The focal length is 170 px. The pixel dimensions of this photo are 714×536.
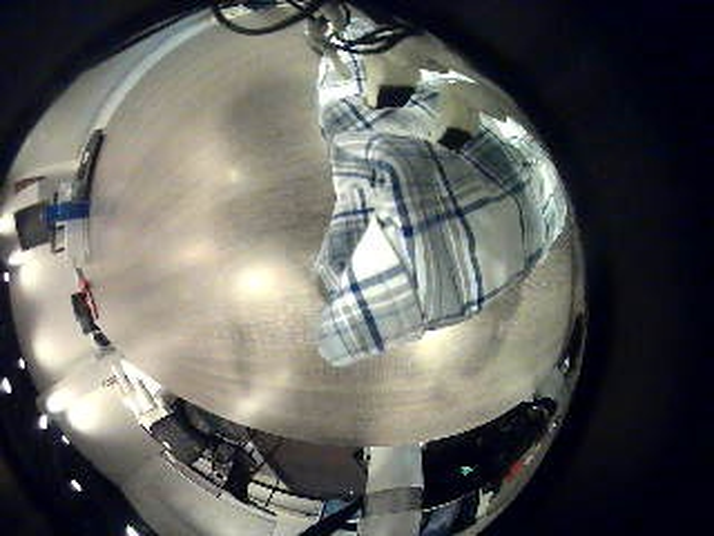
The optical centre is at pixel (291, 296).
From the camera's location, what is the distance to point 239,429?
2.907 ft

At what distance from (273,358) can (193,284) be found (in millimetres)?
109

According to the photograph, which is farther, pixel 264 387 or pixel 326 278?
pixel 264 387

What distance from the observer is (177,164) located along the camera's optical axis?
0.12m

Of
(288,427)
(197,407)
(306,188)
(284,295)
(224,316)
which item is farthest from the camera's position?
(197,407)

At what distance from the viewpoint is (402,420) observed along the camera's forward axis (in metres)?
0.12

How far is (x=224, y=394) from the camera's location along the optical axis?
0.20 meters

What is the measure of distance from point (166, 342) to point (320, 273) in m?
0.25

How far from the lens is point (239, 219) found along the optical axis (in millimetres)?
119

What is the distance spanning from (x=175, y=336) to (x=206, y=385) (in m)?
0.08

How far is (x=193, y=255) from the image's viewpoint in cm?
14.6

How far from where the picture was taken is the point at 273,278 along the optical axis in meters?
0.12

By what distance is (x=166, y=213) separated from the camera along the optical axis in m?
0.15

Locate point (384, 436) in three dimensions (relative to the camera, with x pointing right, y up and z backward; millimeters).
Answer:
(103, -153, -132)

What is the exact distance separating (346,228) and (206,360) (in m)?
0.21

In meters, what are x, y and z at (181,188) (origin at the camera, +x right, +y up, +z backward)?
(-0.110, 0.110, -0.130)

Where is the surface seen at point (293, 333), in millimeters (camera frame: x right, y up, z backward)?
(2, -29, -131)

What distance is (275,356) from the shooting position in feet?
0.47

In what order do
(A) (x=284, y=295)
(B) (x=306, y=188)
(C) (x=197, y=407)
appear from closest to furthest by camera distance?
(B) (x=306, y=188)
(A) (x=284, y=295)
(C) (x=197, y=407)

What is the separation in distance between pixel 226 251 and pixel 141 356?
383 mm

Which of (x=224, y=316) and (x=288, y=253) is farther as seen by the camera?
(x=224, y=316)

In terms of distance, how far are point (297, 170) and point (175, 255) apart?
149 mm

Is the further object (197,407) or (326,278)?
(197,407)
